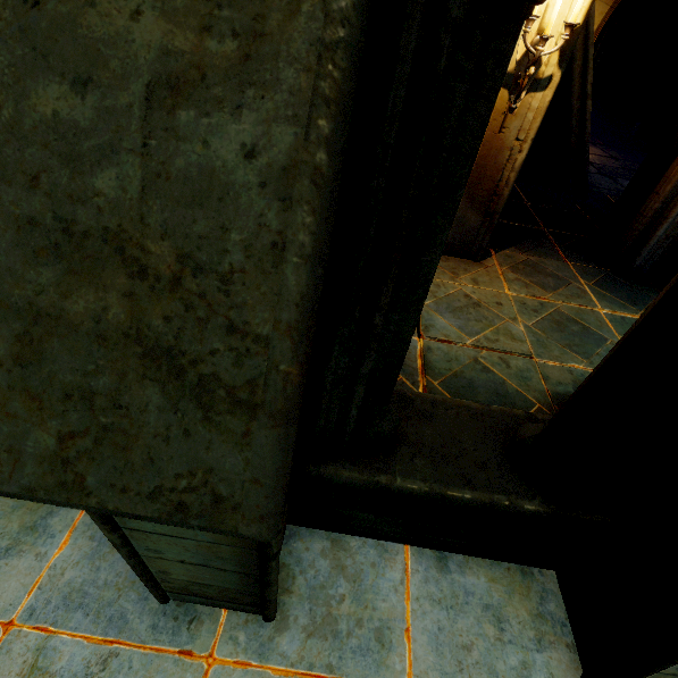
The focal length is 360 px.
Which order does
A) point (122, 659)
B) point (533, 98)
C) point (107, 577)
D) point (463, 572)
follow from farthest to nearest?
point (533, 98), point (463, 572), point (107, 577), point (122, 659)

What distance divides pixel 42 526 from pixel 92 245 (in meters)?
2.70

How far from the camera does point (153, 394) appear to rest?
0.67 meters

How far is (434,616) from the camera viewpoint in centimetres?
231

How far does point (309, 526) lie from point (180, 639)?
0.93 meters

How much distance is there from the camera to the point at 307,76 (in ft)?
2.02

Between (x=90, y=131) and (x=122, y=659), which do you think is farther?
(x=122, y=659)

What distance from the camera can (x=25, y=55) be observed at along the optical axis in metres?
0.62

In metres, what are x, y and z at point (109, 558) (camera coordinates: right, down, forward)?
(-1.44, 1.38, 2.34)

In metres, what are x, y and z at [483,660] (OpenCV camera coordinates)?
(0.87, 1.92, 2.18)

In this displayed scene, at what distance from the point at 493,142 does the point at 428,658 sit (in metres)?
4.40

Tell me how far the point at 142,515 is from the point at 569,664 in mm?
2867

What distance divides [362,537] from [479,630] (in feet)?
2.90

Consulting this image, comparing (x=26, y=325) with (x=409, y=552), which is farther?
(x=409, y=552)

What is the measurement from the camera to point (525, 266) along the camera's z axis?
4.71 metres

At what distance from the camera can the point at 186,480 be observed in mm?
680

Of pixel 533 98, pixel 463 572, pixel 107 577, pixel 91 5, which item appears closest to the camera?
pixel 91 5

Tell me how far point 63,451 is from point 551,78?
4.50 meters

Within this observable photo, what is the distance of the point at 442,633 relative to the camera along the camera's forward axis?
7.39 feet

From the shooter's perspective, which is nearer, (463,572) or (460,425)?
(460,425)

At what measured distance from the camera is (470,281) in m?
4.28

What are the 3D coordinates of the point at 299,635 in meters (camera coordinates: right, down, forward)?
(-0.23, 1.74, 2.17)

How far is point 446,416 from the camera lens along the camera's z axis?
2381mm
